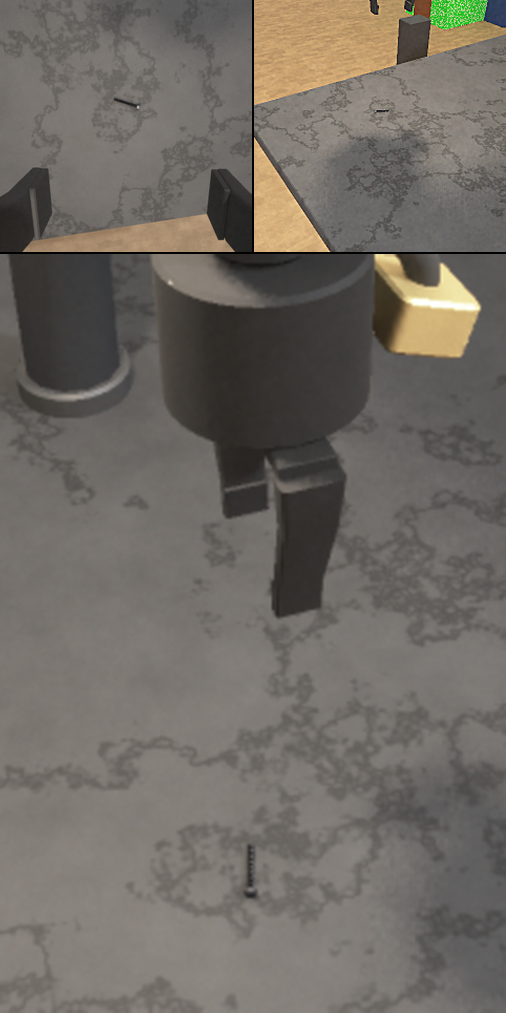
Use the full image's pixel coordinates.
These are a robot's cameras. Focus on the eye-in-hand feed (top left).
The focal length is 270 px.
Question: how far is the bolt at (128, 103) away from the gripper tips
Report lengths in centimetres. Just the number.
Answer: 22

